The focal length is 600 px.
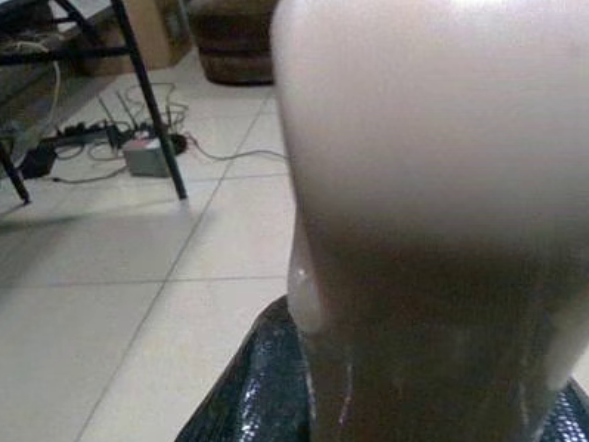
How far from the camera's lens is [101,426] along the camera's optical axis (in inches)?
40.18

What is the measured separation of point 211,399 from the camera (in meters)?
0.07

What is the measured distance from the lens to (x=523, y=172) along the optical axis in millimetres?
48

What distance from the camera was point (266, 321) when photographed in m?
0.07

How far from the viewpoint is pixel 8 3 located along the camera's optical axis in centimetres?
103.3

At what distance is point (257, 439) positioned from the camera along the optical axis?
56 millimetres

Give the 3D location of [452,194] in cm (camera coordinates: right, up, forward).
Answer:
(1.3, 0.2, 4.8)

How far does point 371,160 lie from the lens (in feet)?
0.16

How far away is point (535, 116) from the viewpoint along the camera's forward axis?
1.91 inches
